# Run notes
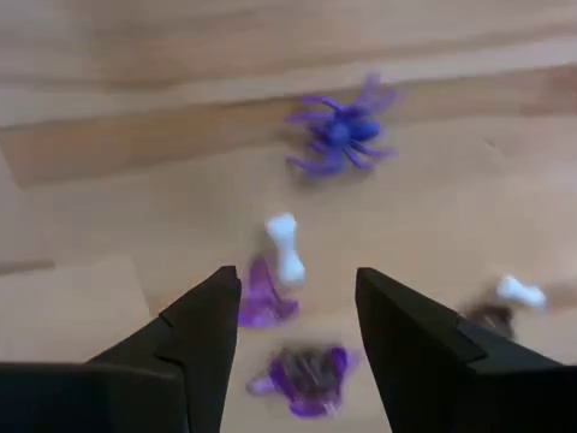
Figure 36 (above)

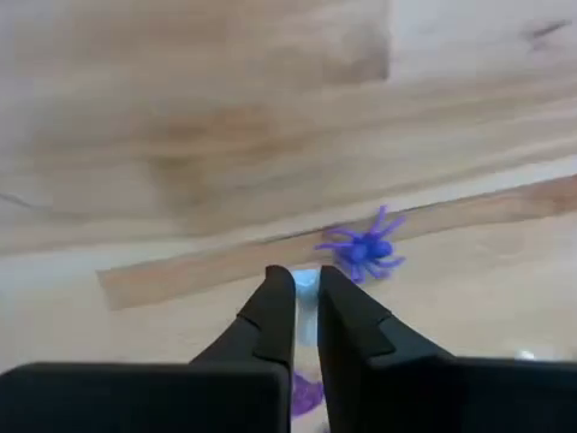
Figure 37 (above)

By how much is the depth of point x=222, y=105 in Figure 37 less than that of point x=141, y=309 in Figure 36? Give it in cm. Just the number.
2.3
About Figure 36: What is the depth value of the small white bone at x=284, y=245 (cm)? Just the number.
12.4
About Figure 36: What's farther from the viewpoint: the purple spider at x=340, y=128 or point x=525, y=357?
purple spider at x=340, y=128
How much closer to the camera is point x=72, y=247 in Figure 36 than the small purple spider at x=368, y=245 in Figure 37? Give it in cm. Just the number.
2.9
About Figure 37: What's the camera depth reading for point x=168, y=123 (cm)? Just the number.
10.4
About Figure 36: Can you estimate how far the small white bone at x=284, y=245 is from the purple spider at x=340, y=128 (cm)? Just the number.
4.0
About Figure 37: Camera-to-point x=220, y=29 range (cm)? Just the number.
9.7
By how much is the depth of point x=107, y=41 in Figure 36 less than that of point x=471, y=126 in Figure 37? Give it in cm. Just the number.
4.4
